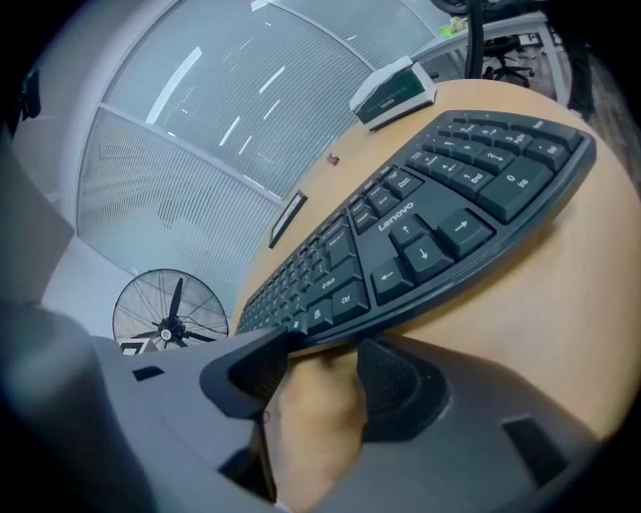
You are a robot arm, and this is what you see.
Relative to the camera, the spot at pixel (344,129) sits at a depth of 723 millimeters.
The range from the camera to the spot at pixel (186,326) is 703 millimeters.
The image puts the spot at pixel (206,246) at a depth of 823 millimeters.
